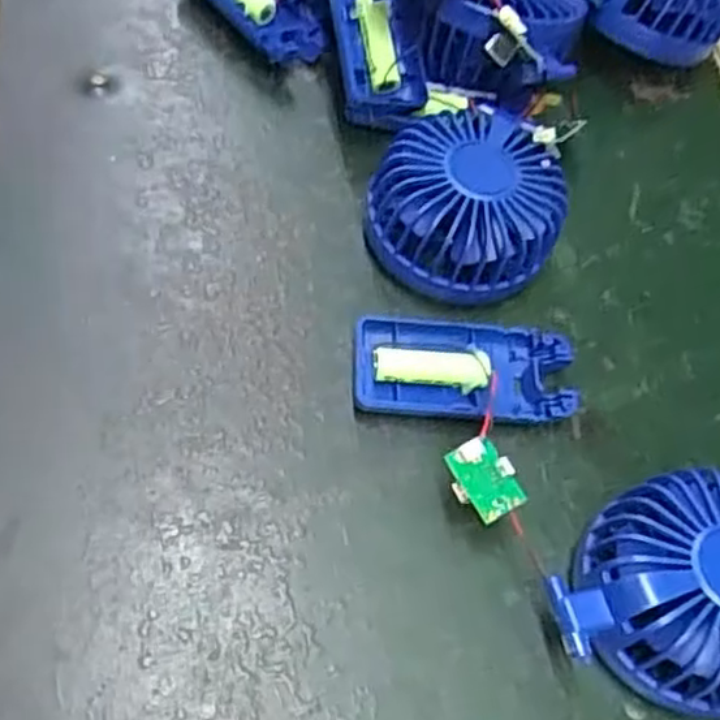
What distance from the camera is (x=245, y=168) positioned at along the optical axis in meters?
0.426

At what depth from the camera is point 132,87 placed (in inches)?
17.23

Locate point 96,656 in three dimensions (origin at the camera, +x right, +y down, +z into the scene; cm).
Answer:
(-9.7, 11.0, 30.3)

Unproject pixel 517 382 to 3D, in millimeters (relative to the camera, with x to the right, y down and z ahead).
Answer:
(69, 10, 391)

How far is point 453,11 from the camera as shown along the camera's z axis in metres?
0.431

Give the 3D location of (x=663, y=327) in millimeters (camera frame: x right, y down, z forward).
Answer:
(140, -14, 422)

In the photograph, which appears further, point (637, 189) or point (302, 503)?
point (637, 189)

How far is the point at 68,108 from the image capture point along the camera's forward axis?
1.398 feet

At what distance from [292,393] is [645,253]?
0.644ft

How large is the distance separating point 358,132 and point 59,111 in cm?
15.2

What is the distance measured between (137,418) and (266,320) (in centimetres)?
7.4

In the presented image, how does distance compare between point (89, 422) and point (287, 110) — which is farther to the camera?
point (287, 110)

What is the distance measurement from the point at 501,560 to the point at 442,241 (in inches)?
5.46

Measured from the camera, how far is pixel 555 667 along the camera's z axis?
0.333 m

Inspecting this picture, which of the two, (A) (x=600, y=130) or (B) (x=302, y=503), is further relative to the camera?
(A) (x=600, y=130)

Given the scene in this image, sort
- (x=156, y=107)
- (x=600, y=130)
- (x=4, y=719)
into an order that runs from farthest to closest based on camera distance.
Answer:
1. (x=600, y=130)
2. (x=156, y=107)
3. (x=4, y=719)

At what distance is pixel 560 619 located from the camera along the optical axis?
31.7 cm

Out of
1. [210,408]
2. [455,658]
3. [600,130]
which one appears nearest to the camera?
[455,658]

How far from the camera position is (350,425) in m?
0.366

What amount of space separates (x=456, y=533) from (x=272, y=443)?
0.274 ft

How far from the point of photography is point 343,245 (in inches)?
16.45

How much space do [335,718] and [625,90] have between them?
369 mm

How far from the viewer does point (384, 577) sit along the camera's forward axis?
0.338 metres
